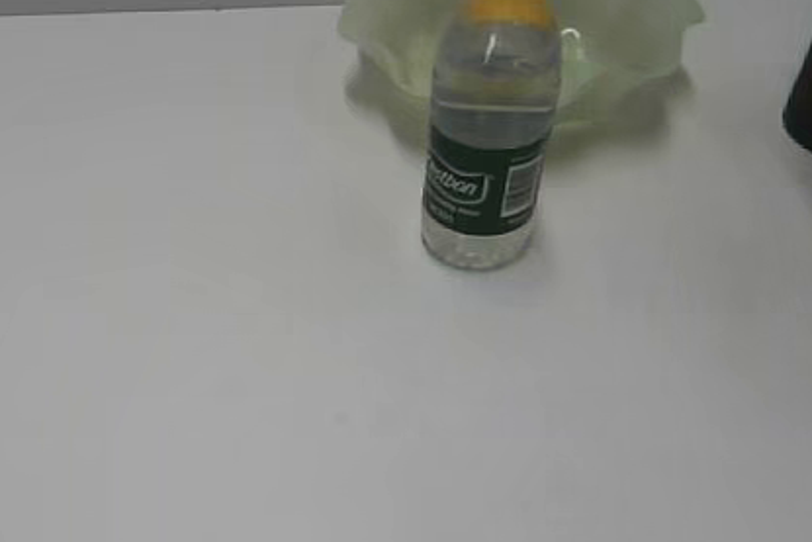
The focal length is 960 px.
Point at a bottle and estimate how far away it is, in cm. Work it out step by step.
Location: (497, 63)
Endpoints: (433, 97), (554, 107)
Apparent span = sqrt((554 - 433)^2 + (107 - 97)^2) = 121 px
True span: about 5.5 cm
Depth = focal length * true span / apparent span = 960 * 5.5 / 121 = 43.6 cm
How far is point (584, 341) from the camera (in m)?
0.47
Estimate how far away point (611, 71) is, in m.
0.55
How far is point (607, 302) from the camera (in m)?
0.48
